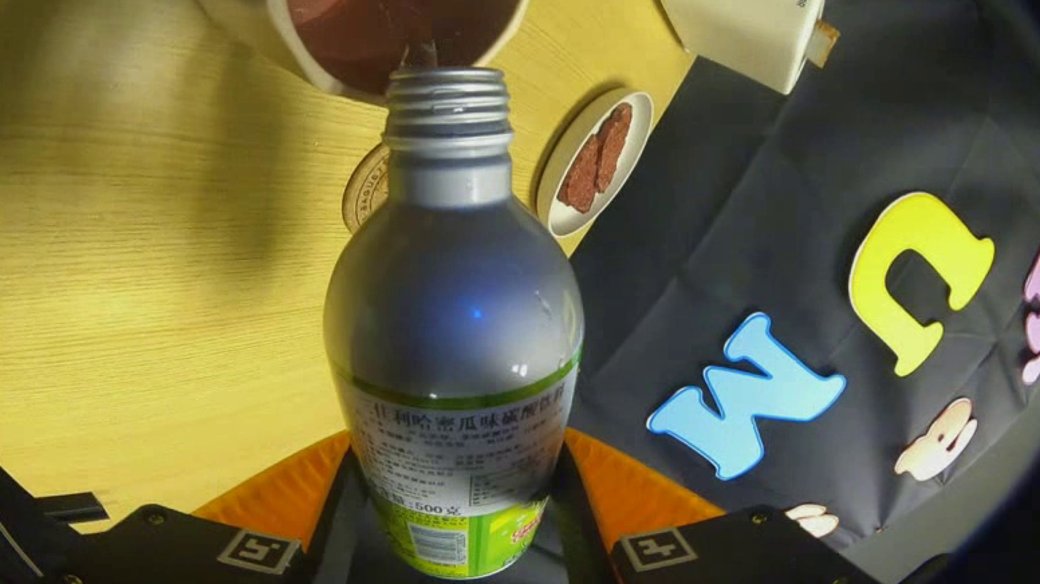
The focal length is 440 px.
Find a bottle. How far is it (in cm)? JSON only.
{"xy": [456, 307], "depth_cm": 8.1}
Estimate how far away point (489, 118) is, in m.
0.083
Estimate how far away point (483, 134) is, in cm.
8.3
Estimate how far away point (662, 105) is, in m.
0.533
